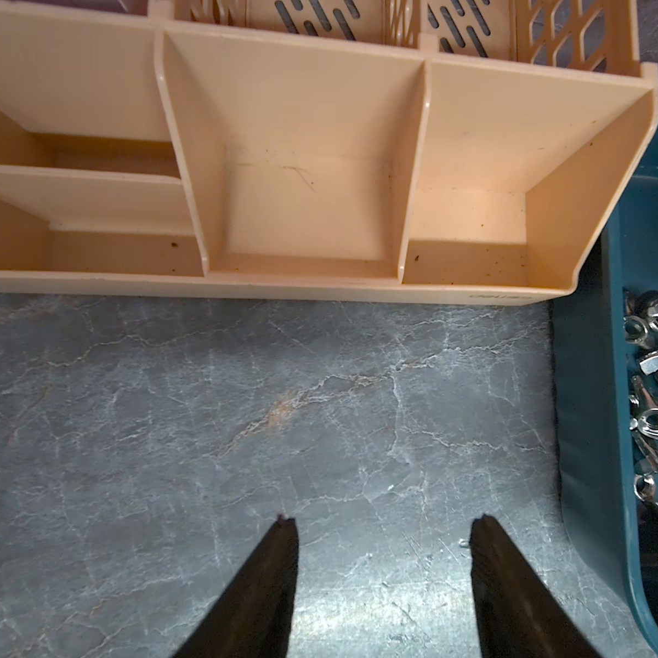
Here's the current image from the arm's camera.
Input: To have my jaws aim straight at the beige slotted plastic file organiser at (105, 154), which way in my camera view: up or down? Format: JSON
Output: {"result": "up"}
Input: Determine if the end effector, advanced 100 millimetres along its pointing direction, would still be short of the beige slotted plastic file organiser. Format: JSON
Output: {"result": true}
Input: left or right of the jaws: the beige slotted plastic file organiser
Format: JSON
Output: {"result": "left"}
